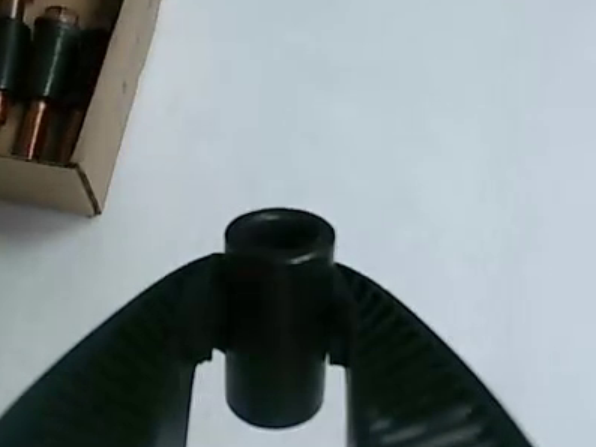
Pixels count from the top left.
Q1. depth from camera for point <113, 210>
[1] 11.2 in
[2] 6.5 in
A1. 1

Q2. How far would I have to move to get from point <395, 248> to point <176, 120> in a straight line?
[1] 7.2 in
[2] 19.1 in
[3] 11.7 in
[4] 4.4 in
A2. 4

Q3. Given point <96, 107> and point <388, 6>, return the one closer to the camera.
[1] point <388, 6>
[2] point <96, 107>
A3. 2

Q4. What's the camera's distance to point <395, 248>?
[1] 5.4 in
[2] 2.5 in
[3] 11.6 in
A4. 3

